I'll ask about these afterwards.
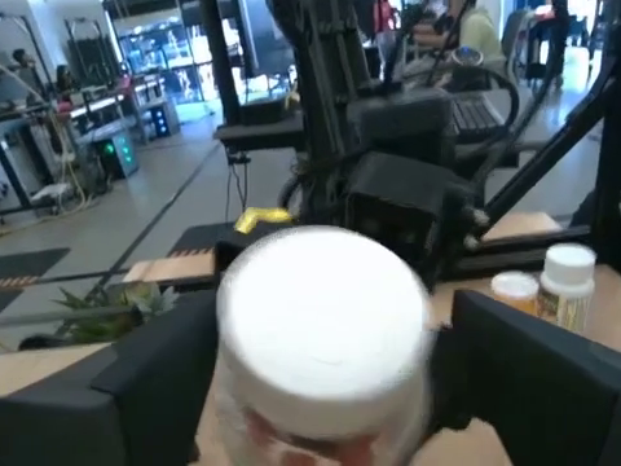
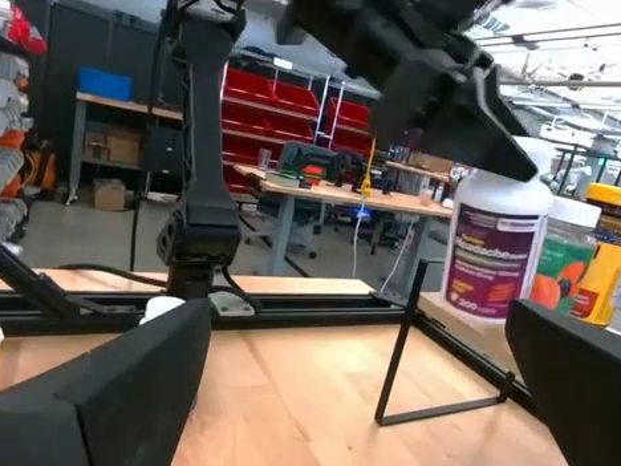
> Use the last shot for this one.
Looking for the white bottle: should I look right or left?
Right.
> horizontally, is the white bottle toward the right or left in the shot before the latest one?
Right.
